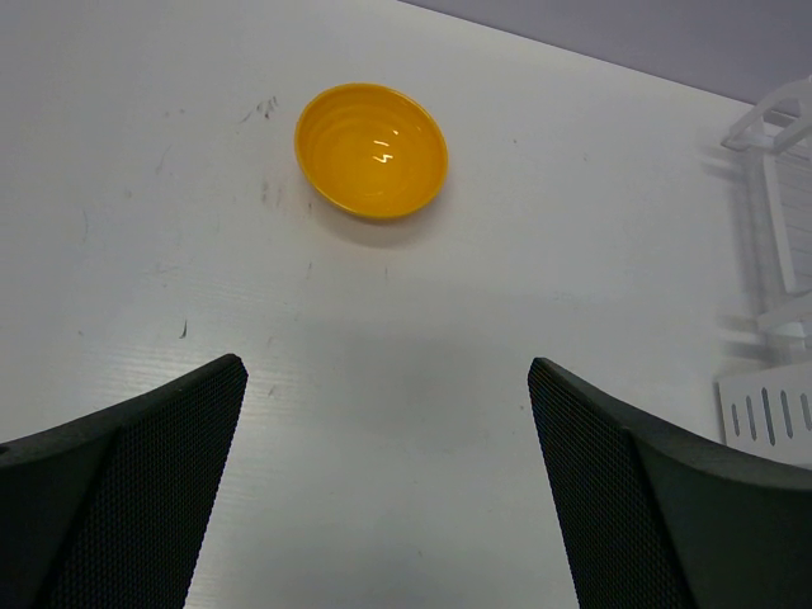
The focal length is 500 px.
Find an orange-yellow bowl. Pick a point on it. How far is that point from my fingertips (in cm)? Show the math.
Where the fingertips would meet: pixel (384, 366), depth ≈ 14.9 cm
Orange-yellow bowl: pixel (371, 149), depth ≈ 43.5 cm
Forward = object depth - fingertip depth = 43.5 - 14.9 = 28.6 cm
Right of the fingertips ≈ -2.3 cm
Down from the fingertips ≈ -15.7 cm
Straight-line distance = √(forward² + right² + down²) = √(28.6² + (-2.3)² + (-15.7)²) = 32.7 cm
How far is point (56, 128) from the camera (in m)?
0.386
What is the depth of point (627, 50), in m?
0.549
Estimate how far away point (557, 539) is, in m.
0.393
